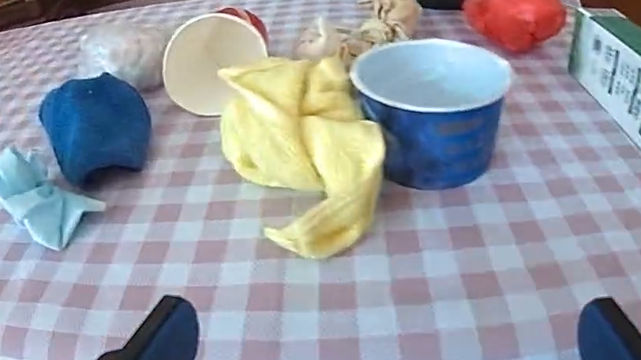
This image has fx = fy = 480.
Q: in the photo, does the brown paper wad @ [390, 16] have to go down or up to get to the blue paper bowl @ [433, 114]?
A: down
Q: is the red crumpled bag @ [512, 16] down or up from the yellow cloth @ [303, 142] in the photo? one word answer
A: up
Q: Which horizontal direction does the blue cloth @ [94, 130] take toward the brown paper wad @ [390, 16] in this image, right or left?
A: right
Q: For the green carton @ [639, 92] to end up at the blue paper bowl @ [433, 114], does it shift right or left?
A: left
